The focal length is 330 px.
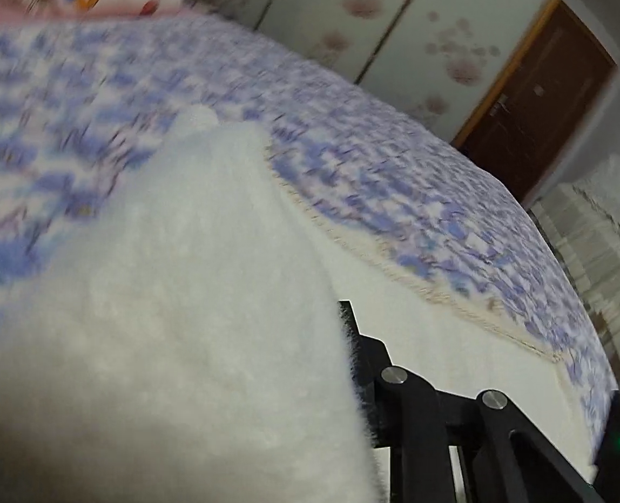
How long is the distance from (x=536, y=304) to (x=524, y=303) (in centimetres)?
5.1

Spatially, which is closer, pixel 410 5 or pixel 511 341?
pixel 511 341

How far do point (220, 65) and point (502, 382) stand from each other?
744 mm

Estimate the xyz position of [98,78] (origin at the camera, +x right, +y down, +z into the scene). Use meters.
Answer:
(-0.287, -0.230, 0.340)

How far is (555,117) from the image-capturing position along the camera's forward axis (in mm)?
2070

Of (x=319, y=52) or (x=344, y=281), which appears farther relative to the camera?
(x=319, y=52)

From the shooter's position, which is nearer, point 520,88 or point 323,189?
point 323,189

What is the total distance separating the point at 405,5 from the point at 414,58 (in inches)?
12.64

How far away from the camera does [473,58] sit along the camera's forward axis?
1529 millimetres

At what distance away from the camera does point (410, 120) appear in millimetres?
1221

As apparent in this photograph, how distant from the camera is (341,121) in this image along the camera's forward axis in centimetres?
71.9

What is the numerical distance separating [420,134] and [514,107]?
1761 mm

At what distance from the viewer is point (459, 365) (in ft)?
0.91

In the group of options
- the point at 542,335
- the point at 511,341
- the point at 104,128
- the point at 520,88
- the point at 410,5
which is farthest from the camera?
the point at 520,88

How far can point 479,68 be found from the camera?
155.5 cm

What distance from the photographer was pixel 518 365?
320 millimetres

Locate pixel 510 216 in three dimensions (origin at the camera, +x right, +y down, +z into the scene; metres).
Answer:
(0.627, -0.099, 0.901)

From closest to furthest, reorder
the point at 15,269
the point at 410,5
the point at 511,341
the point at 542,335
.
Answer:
the point at 15,269
the point at 511,341
the point at 542,335
the point at 410,5

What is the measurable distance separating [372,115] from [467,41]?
119.2cm

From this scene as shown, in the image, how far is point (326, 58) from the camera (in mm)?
1702

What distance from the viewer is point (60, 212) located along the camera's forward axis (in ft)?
0.64

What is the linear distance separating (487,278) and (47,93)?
65.7 cm

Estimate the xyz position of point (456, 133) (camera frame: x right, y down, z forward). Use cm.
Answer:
(91.0, -70.9, 182.0)
